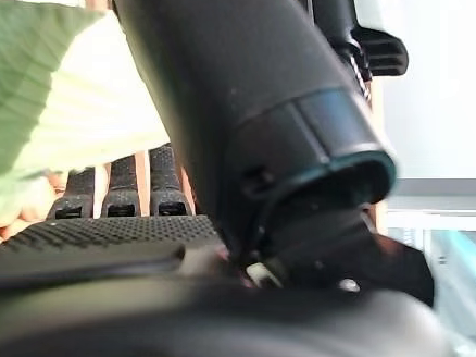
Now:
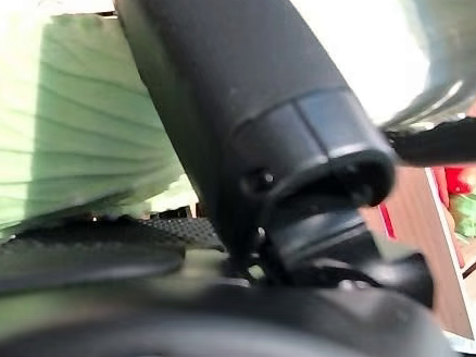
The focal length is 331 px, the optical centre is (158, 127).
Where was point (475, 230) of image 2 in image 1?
hidden
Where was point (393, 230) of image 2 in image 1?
hidden
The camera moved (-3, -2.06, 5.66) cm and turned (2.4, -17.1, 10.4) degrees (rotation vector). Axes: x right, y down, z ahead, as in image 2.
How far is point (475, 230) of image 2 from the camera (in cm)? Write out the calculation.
Same point in image 1: hidden, so can't triangulate
Estimated depth ≈ 48.6 cm
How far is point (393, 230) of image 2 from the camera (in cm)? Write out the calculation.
Same point in image 1: hidden, so can't triangulate
Estimated depth ≈ 39.1 cm
